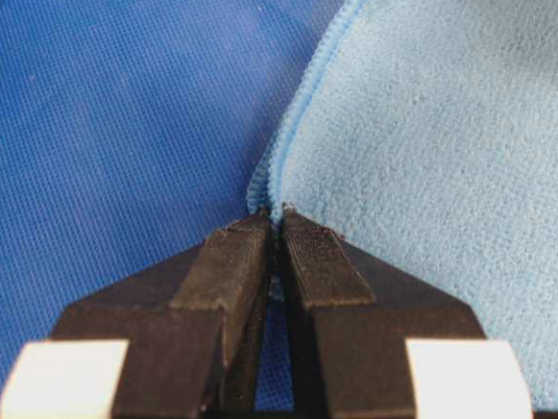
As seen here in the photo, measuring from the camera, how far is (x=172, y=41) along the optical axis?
0.18 metres

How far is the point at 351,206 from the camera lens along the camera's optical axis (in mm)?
161

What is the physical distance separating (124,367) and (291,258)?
0.175 feet

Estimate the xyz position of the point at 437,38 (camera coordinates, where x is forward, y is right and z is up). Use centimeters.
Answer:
(17.5, 4.5, 4.9)

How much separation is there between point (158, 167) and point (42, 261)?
1.59 inches

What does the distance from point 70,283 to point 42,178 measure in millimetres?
33

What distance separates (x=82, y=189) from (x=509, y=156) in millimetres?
118

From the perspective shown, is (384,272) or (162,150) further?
(162,150)

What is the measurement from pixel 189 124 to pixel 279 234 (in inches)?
1.71

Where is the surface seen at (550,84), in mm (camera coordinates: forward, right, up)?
(169, 75, 35)

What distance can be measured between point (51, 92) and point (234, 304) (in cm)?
11.8

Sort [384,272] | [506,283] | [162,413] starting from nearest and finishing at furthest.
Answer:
[162,413]
[384,272]
[506,283]

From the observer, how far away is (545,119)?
167mm

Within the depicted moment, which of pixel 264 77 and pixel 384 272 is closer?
pixel 384 272

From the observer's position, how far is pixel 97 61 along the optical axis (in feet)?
0.60

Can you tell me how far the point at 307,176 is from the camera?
0.16 metres

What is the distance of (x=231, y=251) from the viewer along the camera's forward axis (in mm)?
123

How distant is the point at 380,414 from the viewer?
0.07 m

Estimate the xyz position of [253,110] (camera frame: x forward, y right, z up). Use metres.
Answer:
(0.176, -0.007, 0.028)

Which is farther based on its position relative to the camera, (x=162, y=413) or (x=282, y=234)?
(x=282, y=234)

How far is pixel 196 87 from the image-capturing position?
0.18m

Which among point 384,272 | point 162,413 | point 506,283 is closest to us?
point 162,413

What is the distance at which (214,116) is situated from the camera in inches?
6.90
